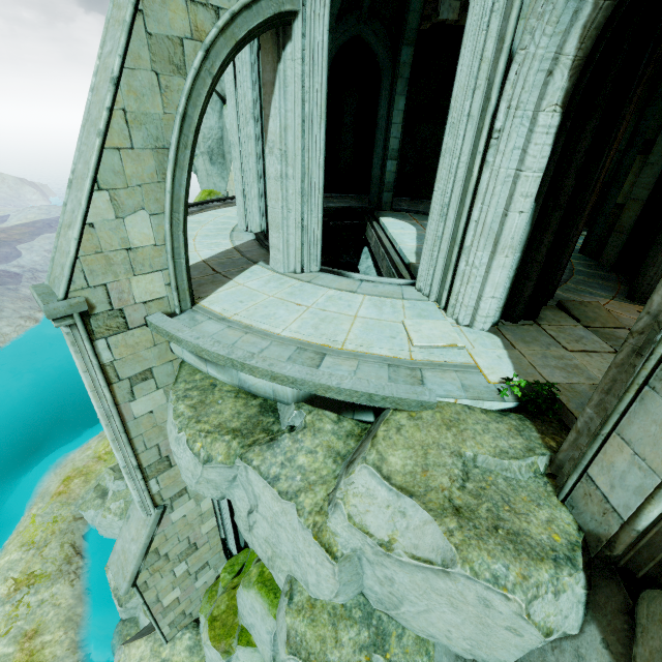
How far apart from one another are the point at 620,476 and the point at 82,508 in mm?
22346

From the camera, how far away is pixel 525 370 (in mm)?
4562

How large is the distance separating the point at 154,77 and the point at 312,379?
426 cm

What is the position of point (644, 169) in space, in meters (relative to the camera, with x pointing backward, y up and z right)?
(-7.73, 3.78, 7.33)

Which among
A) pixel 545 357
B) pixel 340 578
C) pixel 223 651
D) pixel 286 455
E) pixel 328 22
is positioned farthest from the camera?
pixel 223 651

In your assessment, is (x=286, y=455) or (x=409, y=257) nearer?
(x=286, y=455)

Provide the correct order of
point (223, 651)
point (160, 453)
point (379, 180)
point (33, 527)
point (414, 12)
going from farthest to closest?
point (33, 527) > point (379, 180) > point (414, 12) > point (223, 651) > point (160, 453)

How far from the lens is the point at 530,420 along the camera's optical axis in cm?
388

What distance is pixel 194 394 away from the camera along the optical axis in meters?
5.09

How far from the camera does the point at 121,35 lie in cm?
378

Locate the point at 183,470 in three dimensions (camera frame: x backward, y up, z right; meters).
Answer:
(-4.61, -1.94, -2.05)

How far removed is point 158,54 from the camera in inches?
161

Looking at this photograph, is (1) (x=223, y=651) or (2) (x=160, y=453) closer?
(2) (x=160, y=453)

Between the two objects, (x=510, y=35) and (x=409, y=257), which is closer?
(x=510, y=35)

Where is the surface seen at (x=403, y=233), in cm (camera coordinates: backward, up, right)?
(-1111, 328, 245)

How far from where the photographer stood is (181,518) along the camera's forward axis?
25.0 feet

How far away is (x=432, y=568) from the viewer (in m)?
2.70

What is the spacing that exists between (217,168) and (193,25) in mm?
12718

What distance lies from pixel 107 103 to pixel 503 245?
5408 millimetres

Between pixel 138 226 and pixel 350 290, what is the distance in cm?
377

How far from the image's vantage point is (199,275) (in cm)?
696

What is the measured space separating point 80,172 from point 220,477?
4395 millimetres

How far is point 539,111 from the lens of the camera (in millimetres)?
4004
